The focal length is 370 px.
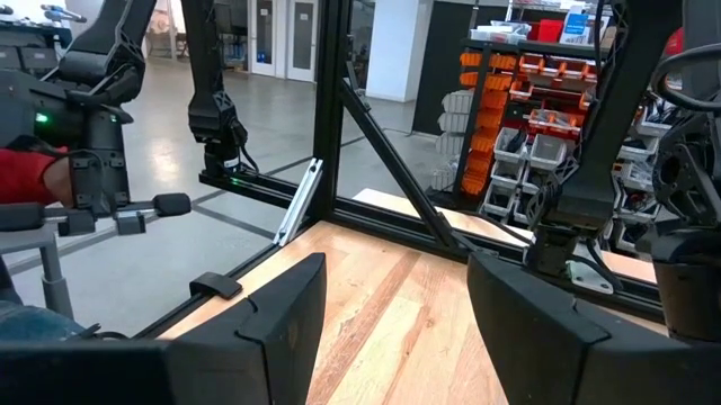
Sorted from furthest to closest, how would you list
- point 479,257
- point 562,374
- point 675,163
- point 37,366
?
point 675,163 → point 479,257 → point 562,374 → point 37,366

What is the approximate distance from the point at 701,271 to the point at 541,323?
27.1 centimetres

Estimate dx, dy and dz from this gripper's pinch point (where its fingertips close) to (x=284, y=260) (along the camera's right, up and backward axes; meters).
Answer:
(-0.123, -0.062, -0.413)

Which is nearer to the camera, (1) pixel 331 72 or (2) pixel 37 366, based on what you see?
(2) pixel 37 366

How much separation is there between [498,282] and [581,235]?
0.44 meters

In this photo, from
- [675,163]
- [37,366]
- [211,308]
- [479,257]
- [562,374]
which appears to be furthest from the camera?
[211,308]

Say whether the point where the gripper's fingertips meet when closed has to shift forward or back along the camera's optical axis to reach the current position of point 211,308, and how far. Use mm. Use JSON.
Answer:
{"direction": "forward", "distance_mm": 320}

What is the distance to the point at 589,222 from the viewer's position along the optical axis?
0.43m

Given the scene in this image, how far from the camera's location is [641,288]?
518 millimetres

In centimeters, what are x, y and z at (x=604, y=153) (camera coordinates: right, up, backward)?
(26.8, 5.6, -40.2)

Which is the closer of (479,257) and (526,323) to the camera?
(526,323)

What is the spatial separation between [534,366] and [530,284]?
18mm

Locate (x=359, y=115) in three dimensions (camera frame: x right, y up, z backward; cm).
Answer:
(-0.5, 13.3, -54.7)

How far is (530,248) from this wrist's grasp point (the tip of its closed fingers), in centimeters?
44.4

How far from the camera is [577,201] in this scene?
1.393 feet

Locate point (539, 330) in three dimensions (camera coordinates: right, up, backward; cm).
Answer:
(3.4, -2.5, -7.1)

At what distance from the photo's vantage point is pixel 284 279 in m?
0.08

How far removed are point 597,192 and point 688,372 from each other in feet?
1.46

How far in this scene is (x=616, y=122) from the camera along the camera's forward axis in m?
0.39

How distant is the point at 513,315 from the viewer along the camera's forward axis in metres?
0.08

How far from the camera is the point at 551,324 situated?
0.07 meters

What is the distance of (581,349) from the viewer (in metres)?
0.06

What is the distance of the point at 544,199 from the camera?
461 mm

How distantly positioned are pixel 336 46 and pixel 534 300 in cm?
50.7

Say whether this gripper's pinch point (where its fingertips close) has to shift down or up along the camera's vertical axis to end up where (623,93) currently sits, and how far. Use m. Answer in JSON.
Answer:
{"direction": "up", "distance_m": 0.134}

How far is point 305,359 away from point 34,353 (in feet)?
0.18

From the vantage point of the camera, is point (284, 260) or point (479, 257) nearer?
point (479, 257)
